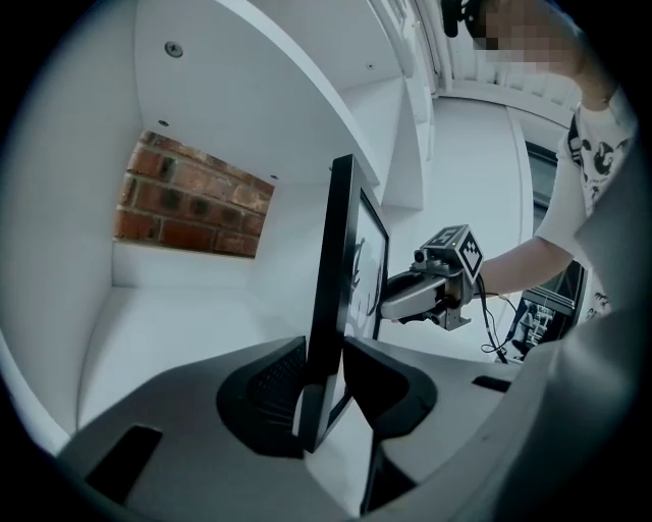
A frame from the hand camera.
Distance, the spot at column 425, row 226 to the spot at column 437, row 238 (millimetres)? Roughly 578 millimetres
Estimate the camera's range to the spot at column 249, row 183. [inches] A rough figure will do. Roughly 13 inches
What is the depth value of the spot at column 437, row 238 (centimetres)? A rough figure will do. Roughly 23 centimetres
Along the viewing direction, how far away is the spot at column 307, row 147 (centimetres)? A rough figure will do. Roughly 14 centimetres
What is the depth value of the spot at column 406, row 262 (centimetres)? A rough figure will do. Roughly 73 centimetres
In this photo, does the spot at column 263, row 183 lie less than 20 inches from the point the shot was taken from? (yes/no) Yes
